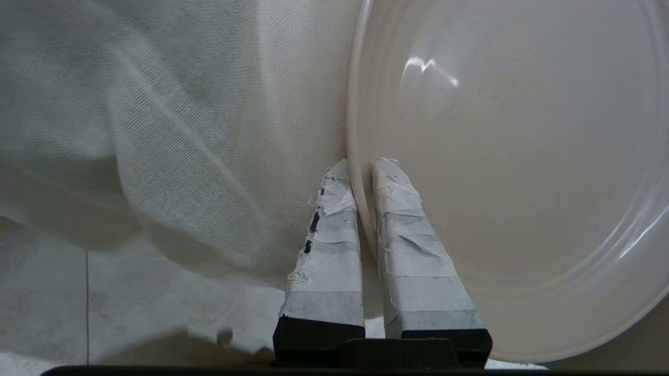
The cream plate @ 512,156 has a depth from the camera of 168 mm.
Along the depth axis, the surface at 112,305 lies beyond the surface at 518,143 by 363 mm.
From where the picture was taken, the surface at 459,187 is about 164 mm away.
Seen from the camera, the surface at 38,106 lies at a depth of 110 mm.
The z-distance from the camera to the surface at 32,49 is 100 mm.
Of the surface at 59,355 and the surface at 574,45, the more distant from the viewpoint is the surface at 59,355.
